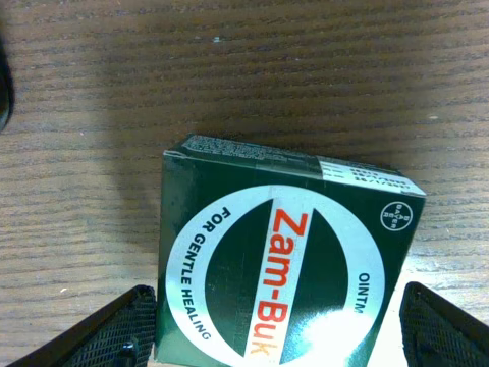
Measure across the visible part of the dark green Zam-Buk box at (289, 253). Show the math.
Physical size: about 6.0 cm
Opposite edges: (160, 249), (404, 258)
Size in the image = sqrt((404 - 160)^2 + (258 - 249)^2) = 244 px
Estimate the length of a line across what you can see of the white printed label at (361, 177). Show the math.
Physical size: about 2.6 cm
Opposite edges: (321, 167), (425, 194)
Size in the image = sqrt((425 - 321)^2 + (194 - 167)^2) = 107 px
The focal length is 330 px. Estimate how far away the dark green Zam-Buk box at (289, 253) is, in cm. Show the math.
Distance from the camera = focal length * physical size / size in the image = 330 * 6.0 / 244 = 8.1 cm
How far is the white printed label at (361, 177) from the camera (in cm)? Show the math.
Distance from the camera = focal length * physical size / size in the image = 330 * 2.6 / 107 = 8.0 cm
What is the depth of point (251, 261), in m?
0.081
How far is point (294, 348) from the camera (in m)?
0.088
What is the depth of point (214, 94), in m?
0.096
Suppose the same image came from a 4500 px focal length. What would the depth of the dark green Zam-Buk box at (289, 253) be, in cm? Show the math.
Distance from the camera = focal length * physical size / size in the image = 4500 * 6.0 / 244 = 110.7 cm
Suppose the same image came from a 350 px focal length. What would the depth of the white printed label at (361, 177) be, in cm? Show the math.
Distance from the camera = focal length * physical size / size in the image = 350 * 2.6 / 107 = 8.5 cm
